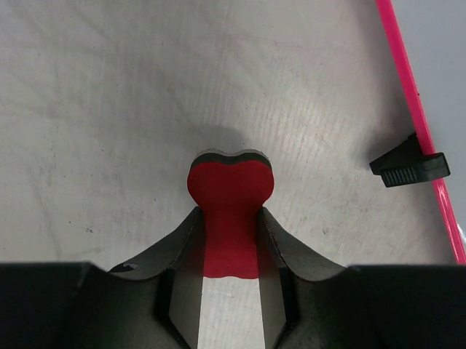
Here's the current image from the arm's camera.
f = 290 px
**The pink strip at pixel (402, 67): nearer than 6.6 cm to the end effector's fingertips?**
no

